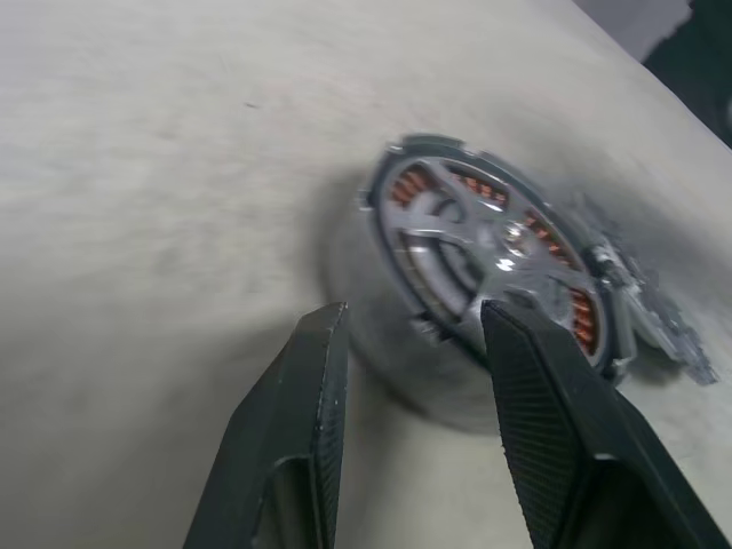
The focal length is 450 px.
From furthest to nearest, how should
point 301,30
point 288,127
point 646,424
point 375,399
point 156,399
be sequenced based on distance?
point 301,30, point 288,127, point 375,399, point 156,399, point 646,424

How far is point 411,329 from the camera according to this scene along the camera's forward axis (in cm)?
10.2

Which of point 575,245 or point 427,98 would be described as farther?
point 427,98

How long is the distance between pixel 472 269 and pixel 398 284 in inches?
1.17

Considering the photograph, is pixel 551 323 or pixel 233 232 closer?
pixel 551 323

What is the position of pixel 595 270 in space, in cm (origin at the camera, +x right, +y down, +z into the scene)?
(7.6, -0.2, 14.8)

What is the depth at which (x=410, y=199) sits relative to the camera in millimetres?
141

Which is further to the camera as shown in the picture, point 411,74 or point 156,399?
point 411,74

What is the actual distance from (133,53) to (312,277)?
0.096 m

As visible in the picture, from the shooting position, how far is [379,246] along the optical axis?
0.109 m

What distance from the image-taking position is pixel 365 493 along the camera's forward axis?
0.316 feet

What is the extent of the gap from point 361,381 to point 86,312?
2.50 inches

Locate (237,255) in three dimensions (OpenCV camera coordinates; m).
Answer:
(-0.033, -0.006, 0.117)

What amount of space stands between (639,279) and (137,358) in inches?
6.70

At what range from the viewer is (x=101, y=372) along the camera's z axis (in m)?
0.087

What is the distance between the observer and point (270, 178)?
0.139 metres

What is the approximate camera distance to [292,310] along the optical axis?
0.115 metres

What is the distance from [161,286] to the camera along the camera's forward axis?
102 mm

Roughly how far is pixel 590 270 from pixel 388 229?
0.075m

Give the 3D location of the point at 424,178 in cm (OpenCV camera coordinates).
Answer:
(2.0, -3.2, 14.8)

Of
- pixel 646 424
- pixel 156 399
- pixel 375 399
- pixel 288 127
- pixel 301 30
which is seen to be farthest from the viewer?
pixel 301 30

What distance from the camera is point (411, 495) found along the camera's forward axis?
0.331 feet

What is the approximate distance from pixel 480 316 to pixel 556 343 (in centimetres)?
2.7
